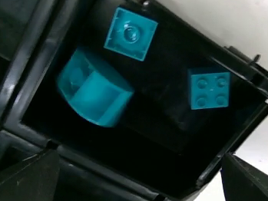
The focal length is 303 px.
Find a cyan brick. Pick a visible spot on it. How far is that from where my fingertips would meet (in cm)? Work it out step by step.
Where the fingertips would meet: pixel (138, 158), depth ≈ 14.9 cm
Cyan brick: pixel (92, 86), depth ≈ 21.8 cm
Ahead = object depth − fingertip depth = 21.8 − 14.9 = 6.9 cm
Right of the fingertips ≈ -3.6 cm
Down from the fingertips ≈ -4.4 cm
Total distance = √(ahead² + right² + down²) = √(6.9² + (-3.6)² + (-4.4)²) = 8.9 cm
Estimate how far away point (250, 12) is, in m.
0.25
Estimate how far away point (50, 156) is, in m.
0.14
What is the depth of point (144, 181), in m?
0.23
